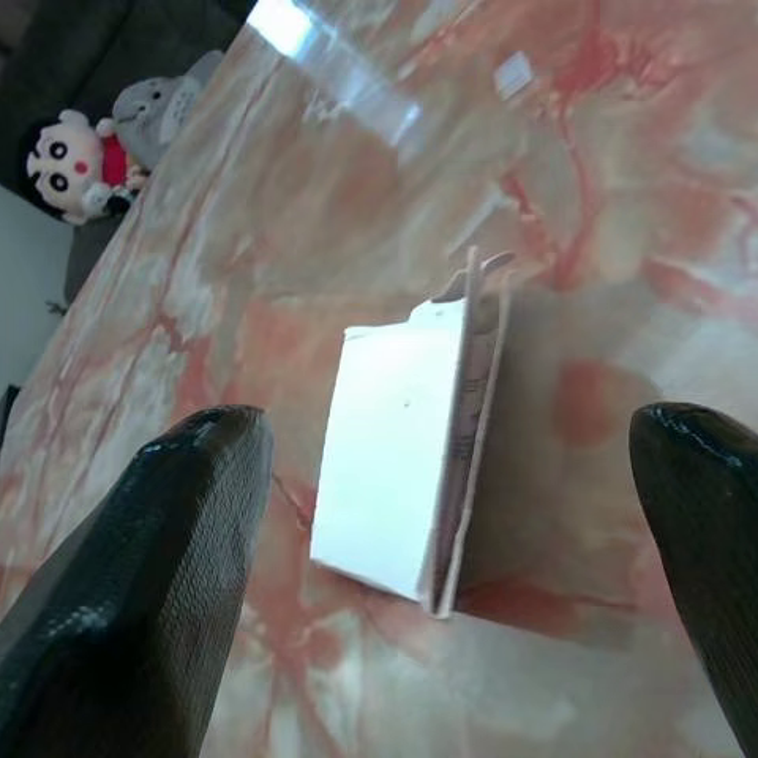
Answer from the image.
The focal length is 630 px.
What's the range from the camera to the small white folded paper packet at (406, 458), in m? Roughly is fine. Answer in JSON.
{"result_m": 0.19}

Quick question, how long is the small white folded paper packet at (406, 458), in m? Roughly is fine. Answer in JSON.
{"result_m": 0.09}

